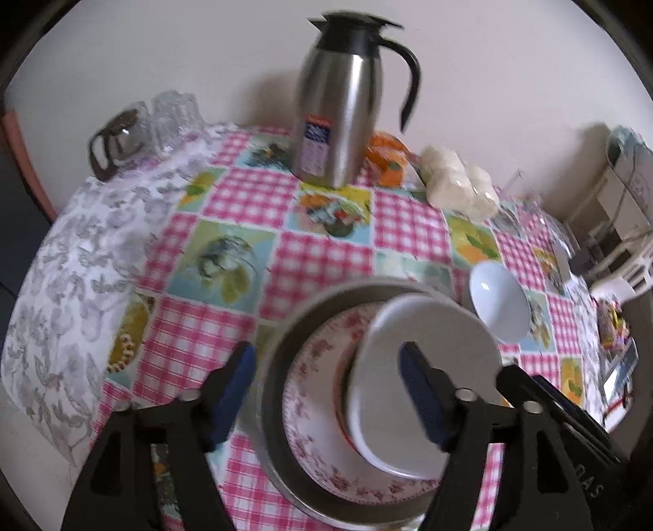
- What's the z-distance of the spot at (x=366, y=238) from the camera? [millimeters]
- around 338 mm
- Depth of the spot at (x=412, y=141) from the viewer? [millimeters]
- around 477 mm
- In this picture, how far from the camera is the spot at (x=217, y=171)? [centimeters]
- around 36.8 cm
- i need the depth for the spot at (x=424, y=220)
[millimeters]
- around 371 mm
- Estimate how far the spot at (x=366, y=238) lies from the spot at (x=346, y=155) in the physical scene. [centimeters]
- around 12.8 cm
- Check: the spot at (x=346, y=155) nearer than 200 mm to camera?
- no
